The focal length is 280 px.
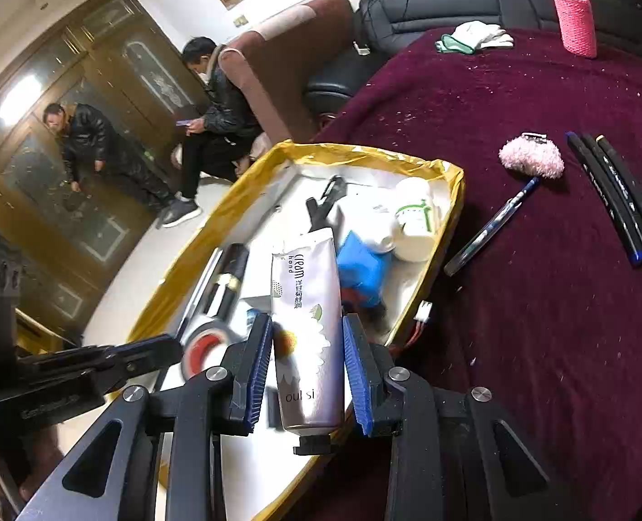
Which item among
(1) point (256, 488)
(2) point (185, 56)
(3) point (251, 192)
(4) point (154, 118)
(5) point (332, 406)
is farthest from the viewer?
(4) point (154, 118)

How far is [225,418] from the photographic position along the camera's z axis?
2.54 inches

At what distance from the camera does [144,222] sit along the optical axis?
2.50 m

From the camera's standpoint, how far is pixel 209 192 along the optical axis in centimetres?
220.7

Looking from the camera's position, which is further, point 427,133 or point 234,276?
point 427,133

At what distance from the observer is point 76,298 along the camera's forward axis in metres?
2.05

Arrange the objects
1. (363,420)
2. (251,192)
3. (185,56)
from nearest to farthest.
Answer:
(363,420) < (251,192) < (185,56)

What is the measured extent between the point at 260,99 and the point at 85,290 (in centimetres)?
259.4

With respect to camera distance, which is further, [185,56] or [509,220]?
[185,56]

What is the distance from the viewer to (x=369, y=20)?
1.10m

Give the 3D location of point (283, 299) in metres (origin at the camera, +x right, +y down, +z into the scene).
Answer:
(-0.017, 0.018, 0.126)

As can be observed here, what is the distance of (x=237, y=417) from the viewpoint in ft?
0.21

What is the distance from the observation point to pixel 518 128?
21.4cm

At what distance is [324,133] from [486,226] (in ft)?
0.75

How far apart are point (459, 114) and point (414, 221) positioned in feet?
0.66

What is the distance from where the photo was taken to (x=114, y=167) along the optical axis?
6.278 feet

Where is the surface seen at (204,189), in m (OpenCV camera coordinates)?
(-1.035, -0.632, 2.290)

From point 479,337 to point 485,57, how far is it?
18.08 inches

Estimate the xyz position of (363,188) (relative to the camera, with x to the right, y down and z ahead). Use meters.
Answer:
(0.039, -0.065, 0.246)

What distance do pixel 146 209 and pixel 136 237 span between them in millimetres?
314

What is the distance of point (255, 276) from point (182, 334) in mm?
88

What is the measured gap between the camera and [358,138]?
308 millimetres

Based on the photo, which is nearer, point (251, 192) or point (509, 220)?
point (509, 220)
